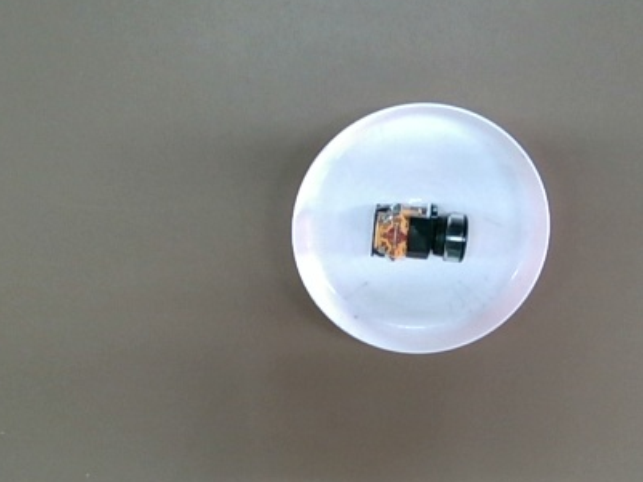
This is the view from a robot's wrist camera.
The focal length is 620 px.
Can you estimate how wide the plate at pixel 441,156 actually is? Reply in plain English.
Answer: Maybe 185 millimetres.
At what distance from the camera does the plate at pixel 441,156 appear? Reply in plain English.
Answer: Estimated at 435 millimetres.
